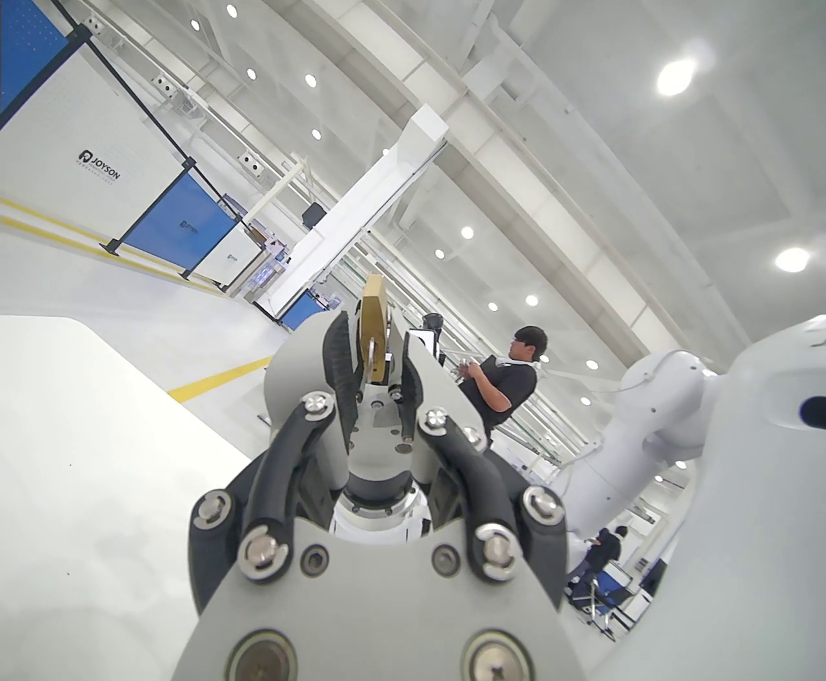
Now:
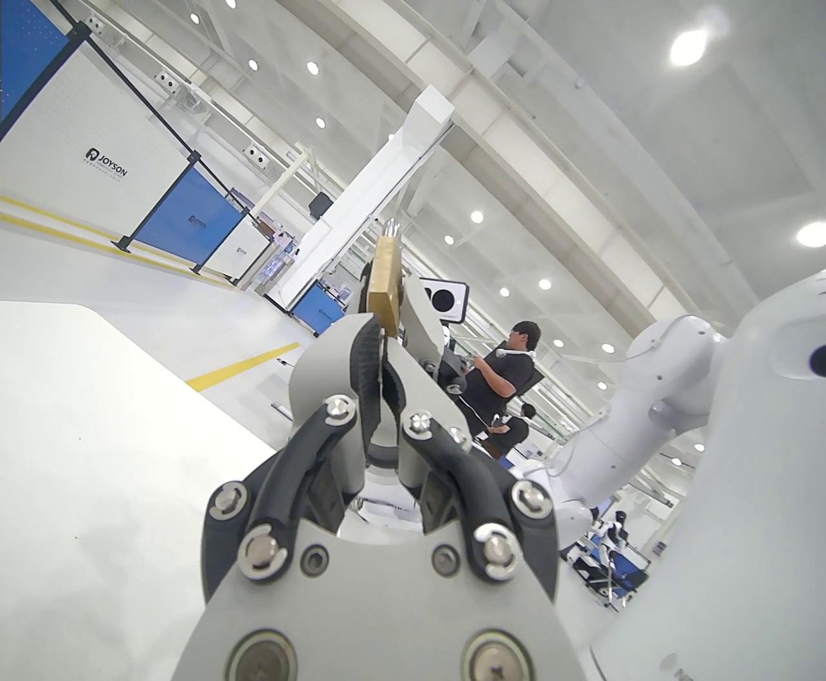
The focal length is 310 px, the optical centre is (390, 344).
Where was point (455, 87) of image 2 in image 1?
[449, 107]
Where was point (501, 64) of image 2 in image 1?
[494, 87]
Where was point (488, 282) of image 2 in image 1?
[477, 297]
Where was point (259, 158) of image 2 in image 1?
[254, 166]
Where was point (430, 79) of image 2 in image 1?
[426, 98]
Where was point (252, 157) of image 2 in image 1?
[247, 164]
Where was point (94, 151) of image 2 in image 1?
[87, 153]
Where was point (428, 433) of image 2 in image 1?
moved
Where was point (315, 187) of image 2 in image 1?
[309, 197]
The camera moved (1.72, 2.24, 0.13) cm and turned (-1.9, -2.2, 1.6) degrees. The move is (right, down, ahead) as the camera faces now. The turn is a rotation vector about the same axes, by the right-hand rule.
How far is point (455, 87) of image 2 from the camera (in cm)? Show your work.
In image 1: (449, 107)
Lens distortion: too large to triangulate
Estimated depth ≈ 540.5 cm
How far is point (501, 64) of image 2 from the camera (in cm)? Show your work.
In image 1: (494, 87)
Lens distortion: too large to triangulate
Estimated depth ≈ 488.2 cm
